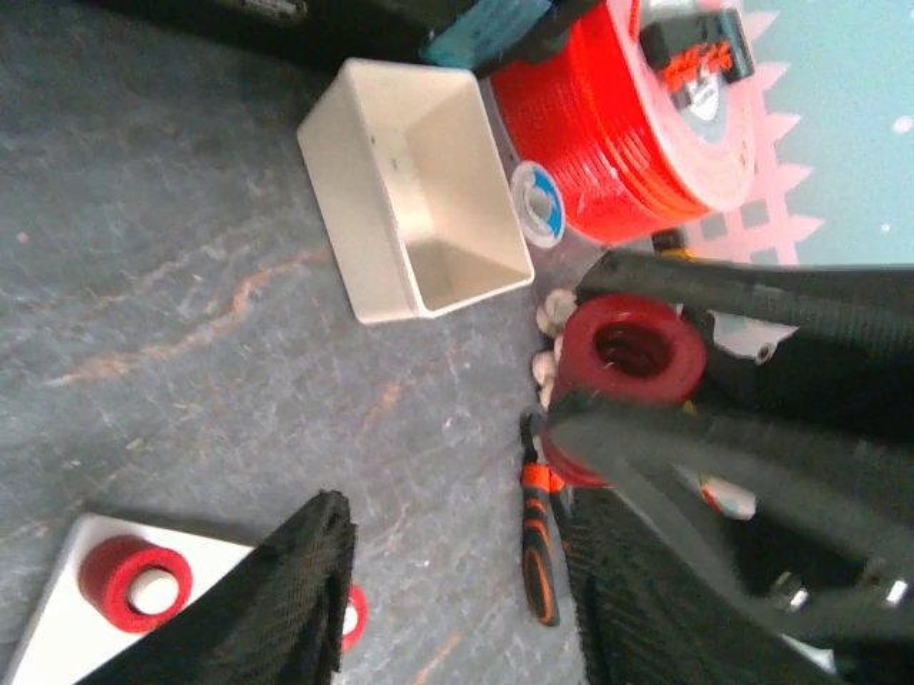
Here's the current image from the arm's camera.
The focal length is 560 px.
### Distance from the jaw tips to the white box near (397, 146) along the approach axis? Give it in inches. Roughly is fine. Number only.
14

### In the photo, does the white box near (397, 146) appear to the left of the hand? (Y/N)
Y

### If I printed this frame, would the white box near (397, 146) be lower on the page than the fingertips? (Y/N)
N

